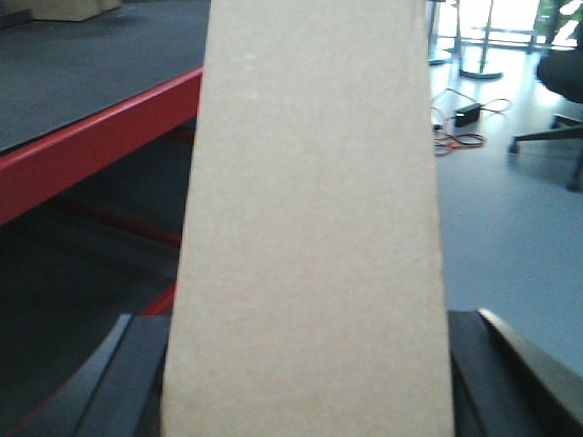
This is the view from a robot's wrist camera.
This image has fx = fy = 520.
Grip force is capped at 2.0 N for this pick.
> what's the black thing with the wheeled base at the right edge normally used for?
It's an office chair, used for sitting at a desk.
> what depth is the cardboard box located at column 313, row 180 at
Report lengths in centimetres. Round it. Return JSON.
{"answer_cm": 9}
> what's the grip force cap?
2.0 N
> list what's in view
tan cardboard-like object, dark gripper fingers, red-edged dark surface, cables, chair base, grey floor
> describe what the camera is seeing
A plain tan cardboard-like object fills the middle of the view between dark gripper fingers, with a red-edged dark surface on the left and a grey floor with cables and a chair behind.
